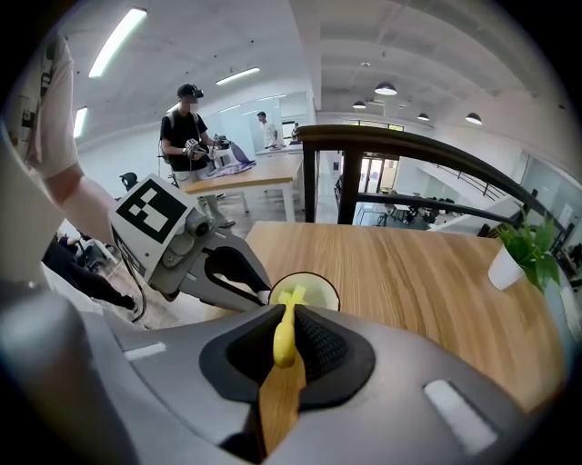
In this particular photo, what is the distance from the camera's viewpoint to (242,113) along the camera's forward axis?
3493mm

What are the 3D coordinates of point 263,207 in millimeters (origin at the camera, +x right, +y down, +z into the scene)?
(-410, -441, 2137)

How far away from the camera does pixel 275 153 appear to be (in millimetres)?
2061

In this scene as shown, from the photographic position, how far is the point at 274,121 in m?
3.628

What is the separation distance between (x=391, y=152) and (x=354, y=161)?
124 mm

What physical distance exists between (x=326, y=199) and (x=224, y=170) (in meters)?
1.332

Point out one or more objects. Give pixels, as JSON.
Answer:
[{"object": "yellow plastic brush", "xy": [283, 340]}]

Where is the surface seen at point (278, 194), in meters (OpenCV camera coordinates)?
(-0.191, -0.741, 2.453)

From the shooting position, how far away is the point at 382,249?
29.2 cm

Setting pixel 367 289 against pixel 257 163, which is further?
pixel 257 163

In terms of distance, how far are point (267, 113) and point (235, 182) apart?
4416 millimetres

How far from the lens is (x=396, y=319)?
0.566ft

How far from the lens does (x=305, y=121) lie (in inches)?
147.87

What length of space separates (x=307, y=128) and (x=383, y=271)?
419mm

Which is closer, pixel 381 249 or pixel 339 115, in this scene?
pixel 381 249

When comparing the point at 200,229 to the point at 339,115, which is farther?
the point at 339,115

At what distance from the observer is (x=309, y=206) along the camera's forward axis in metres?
0.533

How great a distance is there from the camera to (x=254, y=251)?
0.335 meters
